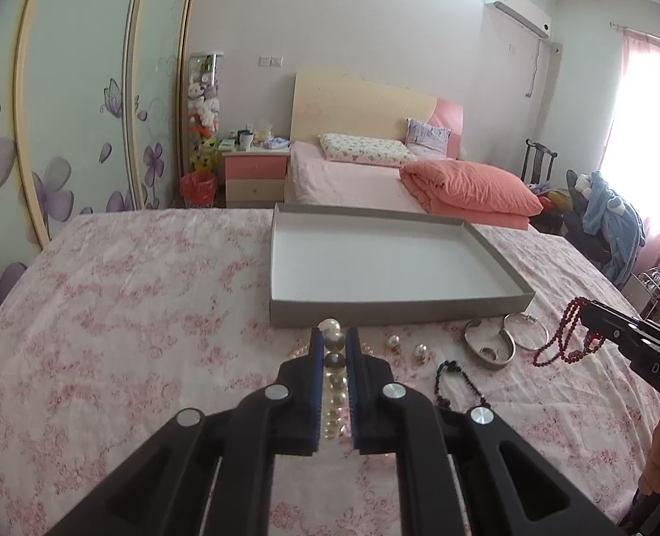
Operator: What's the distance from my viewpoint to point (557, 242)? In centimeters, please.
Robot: 56.4
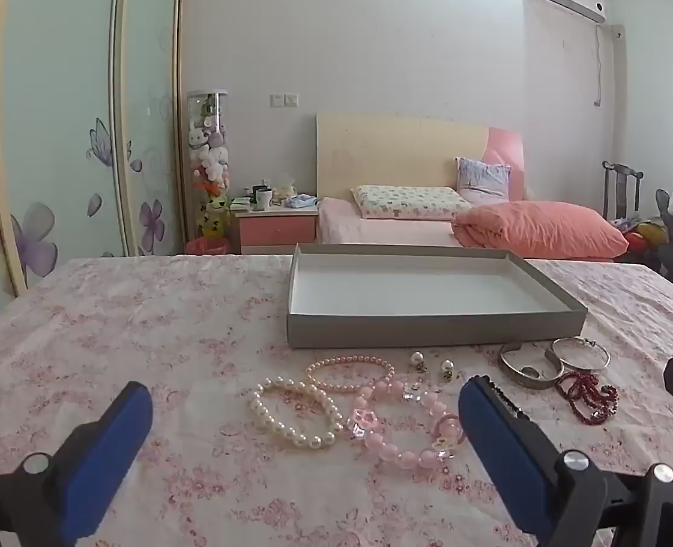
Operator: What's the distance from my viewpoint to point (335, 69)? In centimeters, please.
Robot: 208.5
